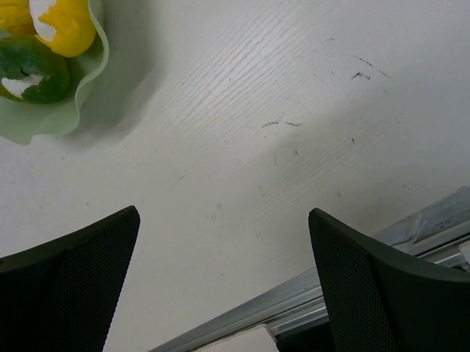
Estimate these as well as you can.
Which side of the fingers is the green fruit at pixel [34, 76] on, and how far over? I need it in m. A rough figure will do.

0.20 m to the left or so.

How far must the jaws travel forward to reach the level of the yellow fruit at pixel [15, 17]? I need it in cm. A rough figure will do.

22 cm along the approach axis.

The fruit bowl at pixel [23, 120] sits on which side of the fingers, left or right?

Pretty sure it's left.

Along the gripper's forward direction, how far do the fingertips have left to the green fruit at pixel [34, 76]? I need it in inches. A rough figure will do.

It's 7 in.

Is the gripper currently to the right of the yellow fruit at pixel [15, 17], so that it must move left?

yes

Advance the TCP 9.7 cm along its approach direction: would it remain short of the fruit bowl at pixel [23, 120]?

yes

